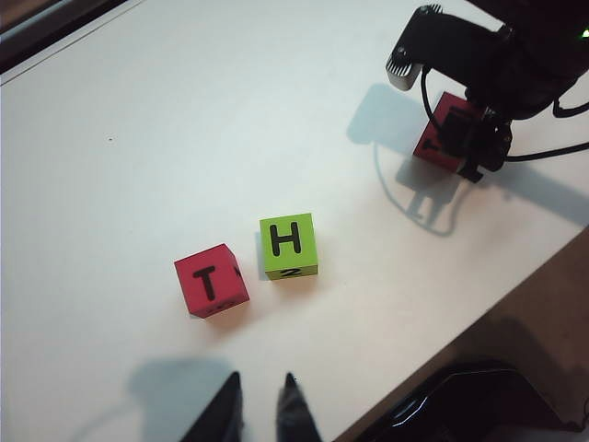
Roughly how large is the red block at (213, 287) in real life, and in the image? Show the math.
Actual size ≈ 6.2 cm
Opposite edges: (200, 252), (222, 310)
Size in pixels = √((222 - 200)² + (310 - 252)²) = 62 px
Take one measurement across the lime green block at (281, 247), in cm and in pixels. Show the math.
Actual size ≈ 4.9 cm
Opposite edges: (262, 250), (314, 243)
Size in pixels = √((314 - 262)² + (250 - 243)²) = 52 px
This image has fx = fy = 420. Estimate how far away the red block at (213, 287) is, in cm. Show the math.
Distance = focal length · actual size / size in pixels = 420 · 6.2 / 62 = 42.0 cm
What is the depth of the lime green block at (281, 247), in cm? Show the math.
Distance = focal length · actual size / size in pixels = 420 · 4.9 / 52 = 39.6 cm
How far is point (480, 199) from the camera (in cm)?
45.0
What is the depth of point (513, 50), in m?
0.295
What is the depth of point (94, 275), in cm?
44.0
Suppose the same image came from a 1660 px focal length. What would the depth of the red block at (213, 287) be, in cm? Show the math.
Distance = focal length · actual size / size in pixels = 1660 · 6.2 / 62 = 166.0 cm
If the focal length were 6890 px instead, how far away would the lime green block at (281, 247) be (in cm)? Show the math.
Distance = focal length · actual size / size in pixels = 6890 · 4.9 / 52 = 649.2 cm
